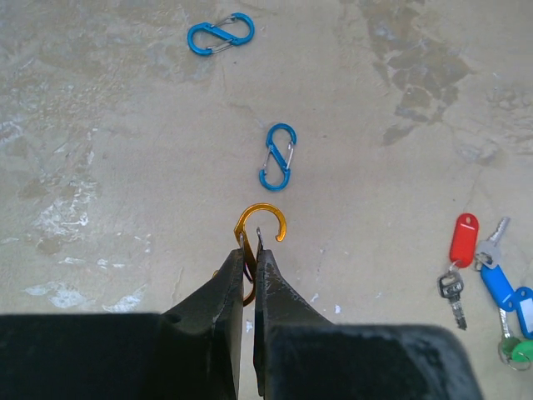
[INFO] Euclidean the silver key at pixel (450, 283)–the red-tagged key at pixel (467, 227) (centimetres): 5.2
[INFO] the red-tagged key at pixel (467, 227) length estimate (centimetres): 4.8
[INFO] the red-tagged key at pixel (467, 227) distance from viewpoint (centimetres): 28.3
